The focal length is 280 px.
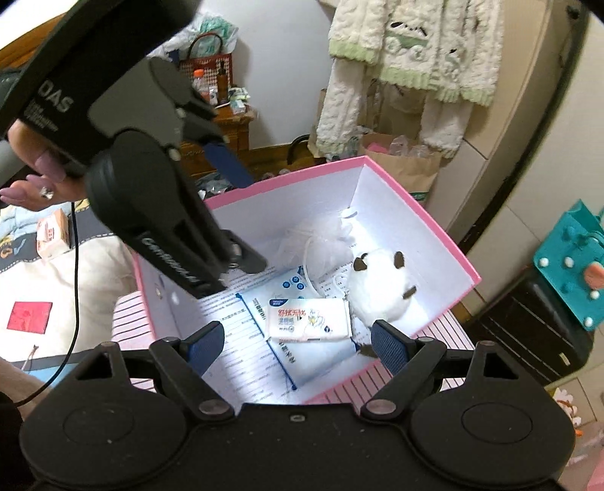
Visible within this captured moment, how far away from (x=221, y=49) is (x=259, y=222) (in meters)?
0.942

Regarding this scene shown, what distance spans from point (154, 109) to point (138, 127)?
0.077 feet

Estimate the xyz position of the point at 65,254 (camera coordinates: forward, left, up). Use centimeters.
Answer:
(57.0, 64.3, -1.3)

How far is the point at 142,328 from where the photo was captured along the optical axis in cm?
27.9

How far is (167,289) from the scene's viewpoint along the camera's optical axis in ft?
0.975

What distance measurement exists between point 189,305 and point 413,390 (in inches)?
11.16

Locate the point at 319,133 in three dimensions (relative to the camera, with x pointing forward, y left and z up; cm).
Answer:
(84.9, -5.7, 35.5)

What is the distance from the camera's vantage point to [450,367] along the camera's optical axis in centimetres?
8.3

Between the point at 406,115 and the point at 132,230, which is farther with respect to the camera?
the point at 406,115

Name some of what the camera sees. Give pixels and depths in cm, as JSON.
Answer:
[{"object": "panda", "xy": [381, 287], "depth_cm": 27.6}, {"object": "wipes pack", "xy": [307, 319], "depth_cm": 26.9}, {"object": "pouf", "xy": [320, 234], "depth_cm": 32.3}]

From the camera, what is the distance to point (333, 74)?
70.1cm

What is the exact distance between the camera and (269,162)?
1.492 metres

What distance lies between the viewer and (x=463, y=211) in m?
1.070

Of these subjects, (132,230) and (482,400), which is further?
(132,230)

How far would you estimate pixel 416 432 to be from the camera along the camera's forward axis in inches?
1.85

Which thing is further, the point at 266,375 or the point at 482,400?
the point at 266,375

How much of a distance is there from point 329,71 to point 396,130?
17.27 inches

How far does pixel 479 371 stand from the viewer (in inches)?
2.62
